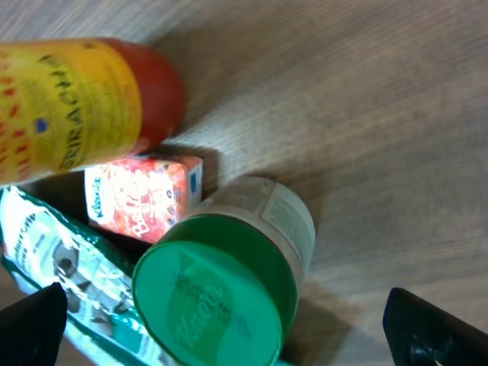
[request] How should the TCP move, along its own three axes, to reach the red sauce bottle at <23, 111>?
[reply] Left: 0.065 meters; up: 0.048 meters; forward: 0.034 meters.
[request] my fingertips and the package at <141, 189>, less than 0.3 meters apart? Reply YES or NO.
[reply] YES.
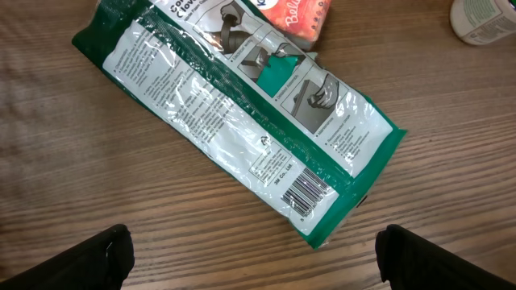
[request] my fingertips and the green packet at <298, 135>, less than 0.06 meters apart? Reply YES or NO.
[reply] NO.
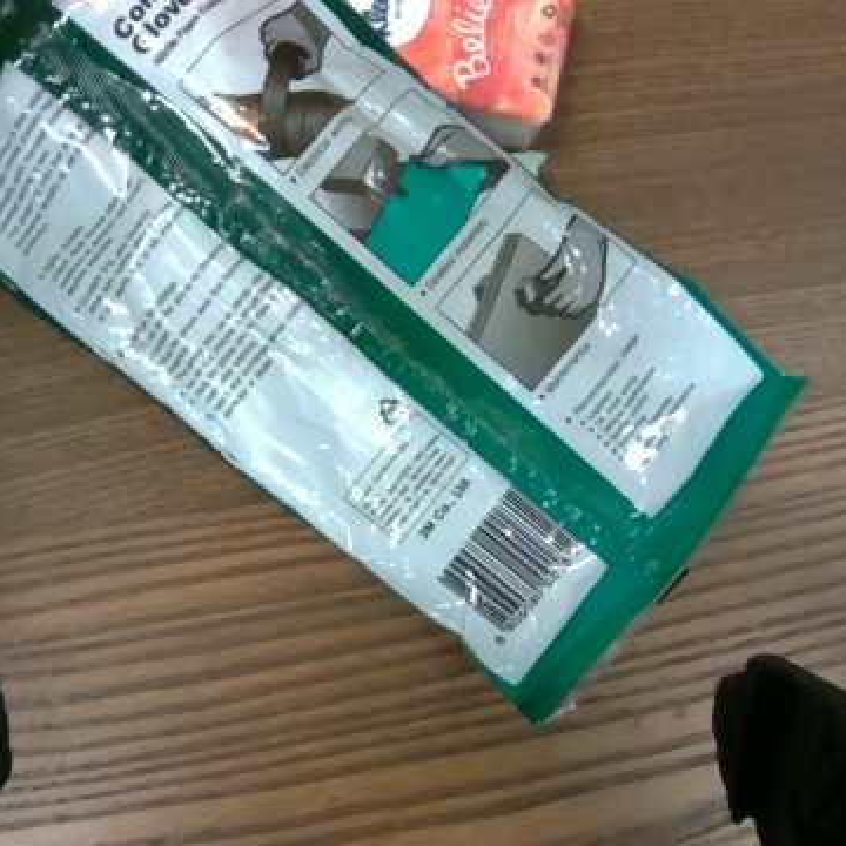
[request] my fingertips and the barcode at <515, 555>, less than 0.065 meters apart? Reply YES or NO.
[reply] NO.
